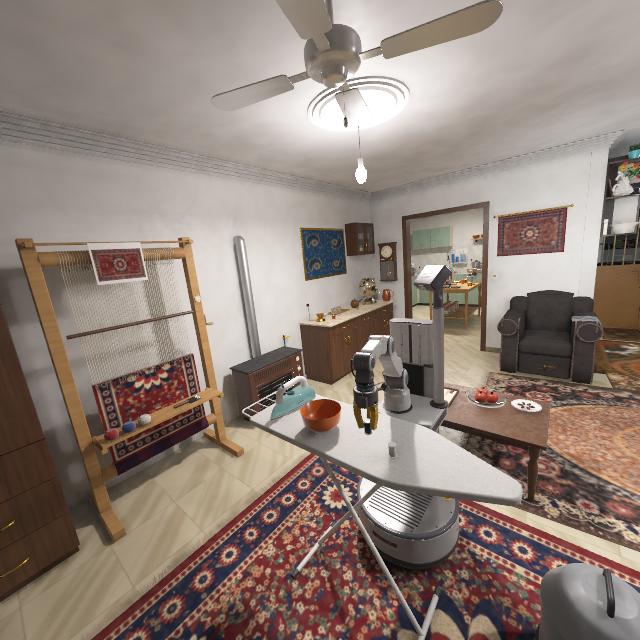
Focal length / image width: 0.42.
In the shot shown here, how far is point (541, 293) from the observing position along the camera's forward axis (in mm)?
3714

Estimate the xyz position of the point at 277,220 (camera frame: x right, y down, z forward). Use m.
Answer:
(-0.513, -1.202, 3.473)

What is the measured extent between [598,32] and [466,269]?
274.75 inches

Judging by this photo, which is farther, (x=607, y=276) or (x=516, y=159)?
(x=607, y=276)

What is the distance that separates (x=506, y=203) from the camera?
3.847m

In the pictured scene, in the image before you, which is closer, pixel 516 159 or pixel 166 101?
pixel 166 101

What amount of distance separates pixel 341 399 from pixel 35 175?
10.457 feet

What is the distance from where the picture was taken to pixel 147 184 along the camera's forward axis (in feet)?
7.793

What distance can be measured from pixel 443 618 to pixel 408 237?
4.578m

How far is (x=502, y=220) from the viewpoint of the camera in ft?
12.826

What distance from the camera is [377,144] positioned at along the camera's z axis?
2751mm

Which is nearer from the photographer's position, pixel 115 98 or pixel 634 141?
pixel 115 98

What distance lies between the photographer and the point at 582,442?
2291 mm

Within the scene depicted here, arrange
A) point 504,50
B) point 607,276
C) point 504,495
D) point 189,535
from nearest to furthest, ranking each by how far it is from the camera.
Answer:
point 504,495 → point 504,50 → point 189,535 → point 607,276

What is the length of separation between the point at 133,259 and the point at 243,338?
1.435m

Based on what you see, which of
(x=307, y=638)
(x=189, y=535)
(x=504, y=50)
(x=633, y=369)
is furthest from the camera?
(x=633, y=369)

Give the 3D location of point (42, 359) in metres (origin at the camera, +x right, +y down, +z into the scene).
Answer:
(-1.884, 0.268, 1.952)

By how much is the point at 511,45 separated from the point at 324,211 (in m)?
2.779

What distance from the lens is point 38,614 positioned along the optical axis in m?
1.466

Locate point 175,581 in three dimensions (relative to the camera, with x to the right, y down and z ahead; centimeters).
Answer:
(-78.1, 141.4, 155.5)

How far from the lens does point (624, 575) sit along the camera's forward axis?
138.6cm

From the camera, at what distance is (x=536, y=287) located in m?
3.844

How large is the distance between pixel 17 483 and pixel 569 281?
211.10 inches
